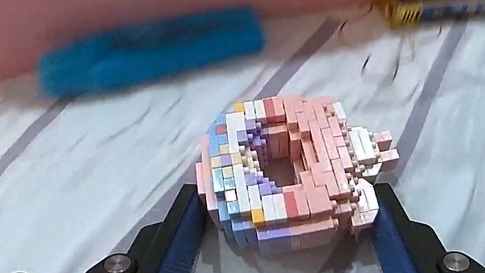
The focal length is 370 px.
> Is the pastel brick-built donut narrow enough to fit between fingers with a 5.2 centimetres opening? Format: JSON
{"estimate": false}
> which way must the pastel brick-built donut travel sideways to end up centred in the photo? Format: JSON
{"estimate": "left"}
